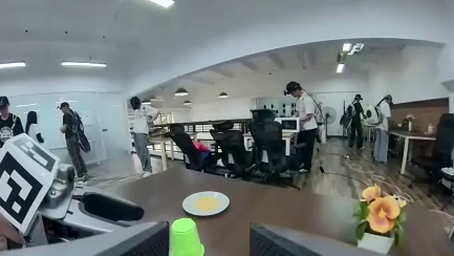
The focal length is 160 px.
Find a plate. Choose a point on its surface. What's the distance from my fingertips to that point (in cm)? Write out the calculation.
Where the fingertips would meet: pixel (199, 223), depth ≈ 10.7 cm
Plate: pixel (201, 204), depth ≈ 51.3 cm
Forward = object depth - fingertip depth = 51.3 - 10.7 = 40.6 cm
Right of the fingertips ≈ -1.6 cm
Down from the fingertips ≈ 13.3 cm
Distance = √(forward² + right² + down²) = √(40.6² + (-1.6)² + 13.3²) = 42.8 cm
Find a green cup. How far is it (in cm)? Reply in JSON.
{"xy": [188, 251], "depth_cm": 28.1}
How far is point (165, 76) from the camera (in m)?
3.813
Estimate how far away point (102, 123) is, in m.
4.692
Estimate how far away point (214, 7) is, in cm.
257.0
